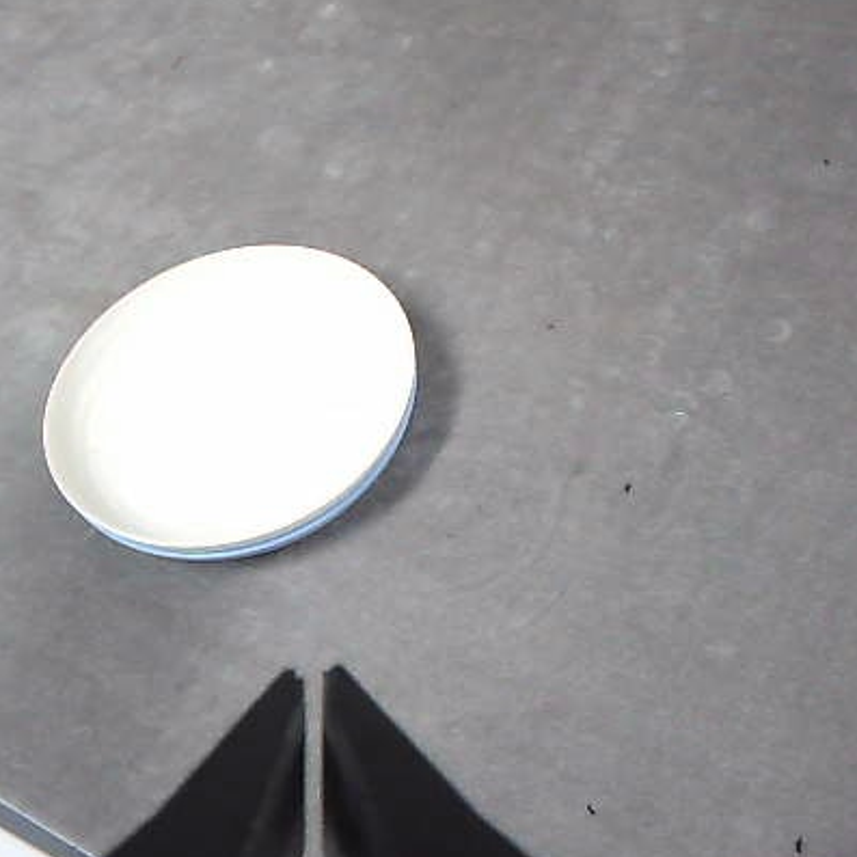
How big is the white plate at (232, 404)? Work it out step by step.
Actual size: about 20.2 cm
Edge pixels: (48, 402), (411, 402)
Size in the image = 411 - 48 = 363 px
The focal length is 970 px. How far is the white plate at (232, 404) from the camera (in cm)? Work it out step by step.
Depth = focal length * actual size / size in the image = 970 * 20.2 / 363 = 54.0 cm
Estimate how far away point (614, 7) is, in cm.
65.8
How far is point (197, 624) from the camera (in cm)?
47.0
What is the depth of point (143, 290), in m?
0.573
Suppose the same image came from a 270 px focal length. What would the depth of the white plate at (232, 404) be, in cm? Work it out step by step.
Depth = focal length * actual size / size in the image = 270 * 20.2 / 363 = 15.0 cm
